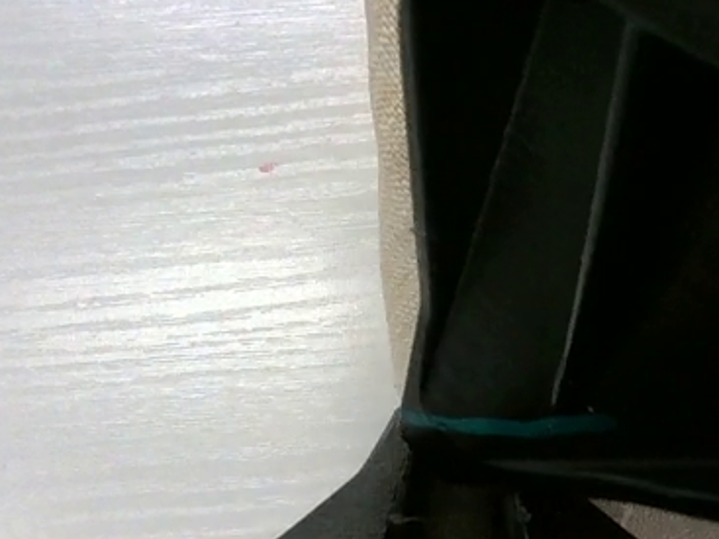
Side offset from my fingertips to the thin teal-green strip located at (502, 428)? Something like 0.6 centimetres right.
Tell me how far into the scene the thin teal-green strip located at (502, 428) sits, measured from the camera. The thin teal-green strip located at (502, 428) sits about 9.7 centimetres away.
